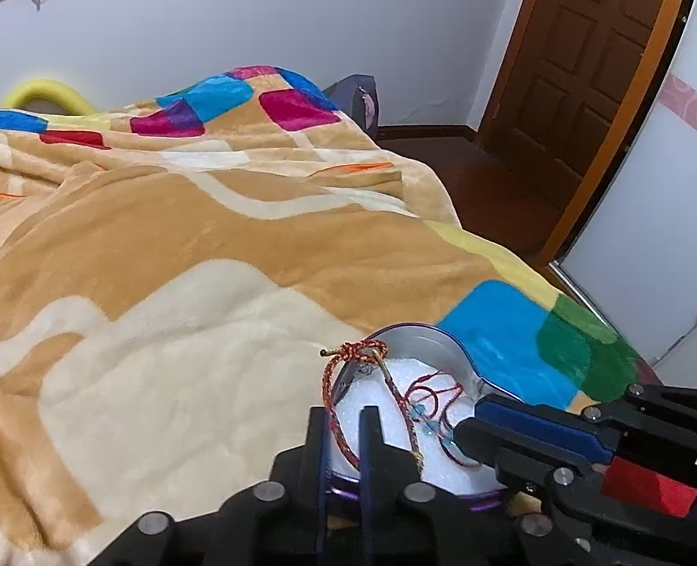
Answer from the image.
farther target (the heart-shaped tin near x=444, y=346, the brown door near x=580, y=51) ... the brown door
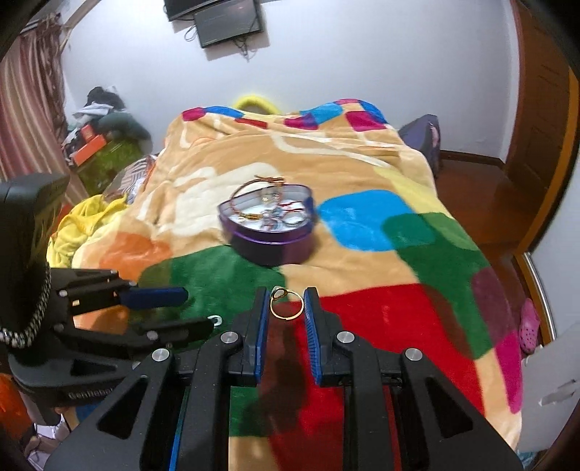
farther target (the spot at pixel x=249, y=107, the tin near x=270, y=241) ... the spot at pixel x=249, y=107
